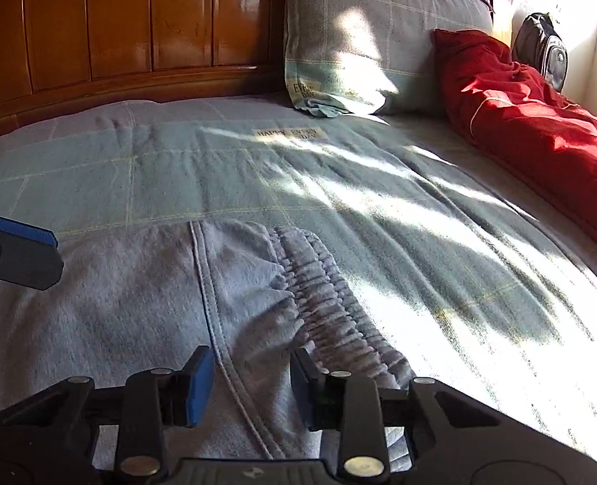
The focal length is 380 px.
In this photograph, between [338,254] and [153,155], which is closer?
[338,254]

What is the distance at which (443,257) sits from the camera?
1.188 feet

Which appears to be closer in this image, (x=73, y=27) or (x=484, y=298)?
(x=484, y=298)

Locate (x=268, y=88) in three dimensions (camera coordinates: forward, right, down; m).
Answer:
(0.761, -0.057, -0.327)

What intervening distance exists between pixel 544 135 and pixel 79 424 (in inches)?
27.30

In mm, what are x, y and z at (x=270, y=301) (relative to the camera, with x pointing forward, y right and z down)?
(217, -16, 34)

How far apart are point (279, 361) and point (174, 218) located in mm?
206

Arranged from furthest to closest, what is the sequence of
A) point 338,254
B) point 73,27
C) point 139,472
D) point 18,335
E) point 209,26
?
point 209,26 > point 73,27 > point 338,254 > point 18,335 > point 139,472

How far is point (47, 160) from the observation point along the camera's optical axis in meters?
0.424

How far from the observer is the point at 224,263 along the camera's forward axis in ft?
0.779

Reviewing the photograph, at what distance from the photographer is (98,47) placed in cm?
57.0

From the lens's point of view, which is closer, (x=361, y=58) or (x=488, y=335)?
(x=488, y=335)

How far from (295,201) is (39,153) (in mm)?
373

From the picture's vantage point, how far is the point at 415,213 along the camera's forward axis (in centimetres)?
42.4

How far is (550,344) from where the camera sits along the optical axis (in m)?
0.284

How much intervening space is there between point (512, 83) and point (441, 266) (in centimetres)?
60.3

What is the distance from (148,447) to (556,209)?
25.01 inches

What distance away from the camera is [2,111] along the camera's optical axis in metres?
0.532

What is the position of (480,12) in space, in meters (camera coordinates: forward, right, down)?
(0.780, 0.492, -0.603)

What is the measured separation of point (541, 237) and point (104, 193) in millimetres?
531

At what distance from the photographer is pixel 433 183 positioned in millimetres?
504

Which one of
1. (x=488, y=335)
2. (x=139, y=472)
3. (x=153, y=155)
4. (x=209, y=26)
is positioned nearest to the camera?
(x=139, y=472)

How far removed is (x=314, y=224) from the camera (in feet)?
1.209
